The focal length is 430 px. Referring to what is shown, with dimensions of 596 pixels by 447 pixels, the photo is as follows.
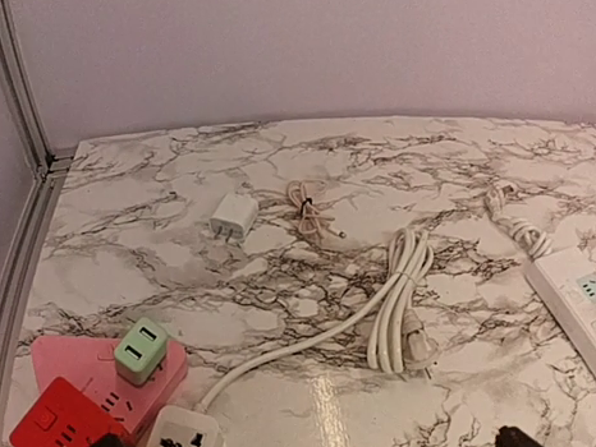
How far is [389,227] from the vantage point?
490 millimetres

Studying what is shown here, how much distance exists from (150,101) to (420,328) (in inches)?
18.89

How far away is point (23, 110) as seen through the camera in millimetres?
528

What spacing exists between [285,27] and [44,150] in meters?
0.409

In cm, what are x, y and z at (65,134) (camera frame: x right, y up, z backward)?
(-35.7, 13.8, -59.2)

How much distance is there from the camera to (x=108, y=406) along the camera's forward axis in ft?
0.951

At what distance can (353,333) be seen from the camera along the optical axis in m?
0.388

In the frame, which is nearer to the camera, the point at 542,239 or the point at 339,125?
the point at 542,239

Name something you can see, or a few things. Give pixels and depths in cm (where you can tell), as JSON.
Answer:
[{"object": "coiled white cable", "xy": [402, 305]}, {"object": "white socket block", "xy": [184, 439], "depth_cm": 28.2}, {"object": "pink socket cube", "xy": [82, 363], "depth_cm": 30.6}, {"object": "thin cable", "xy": [312, 210]}, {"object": "white charger", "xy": [232, 216], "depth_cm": 45.7}, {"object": "green adapter", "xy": [142, 349], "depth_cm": 28.4}]

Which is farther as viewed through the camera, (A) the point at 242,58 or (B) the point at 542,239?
(A) the point at 242,58

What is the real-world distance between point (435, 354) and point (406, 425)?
3.04 inches

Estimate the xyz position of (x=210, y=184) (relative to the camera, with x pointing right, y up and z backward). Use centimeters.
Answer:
(-11.0, 4.9, -53.3)

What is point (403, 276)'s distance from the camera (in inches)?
15.71

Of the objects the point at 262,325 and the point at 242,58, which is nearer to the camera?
the point at 262,325

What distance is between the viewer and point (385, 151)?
59.8 centimetres

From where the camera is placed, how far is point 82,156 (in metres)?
0.571

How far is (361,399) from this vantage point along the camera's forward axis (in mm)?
342

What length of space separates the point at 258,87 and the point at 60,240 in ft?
1.129
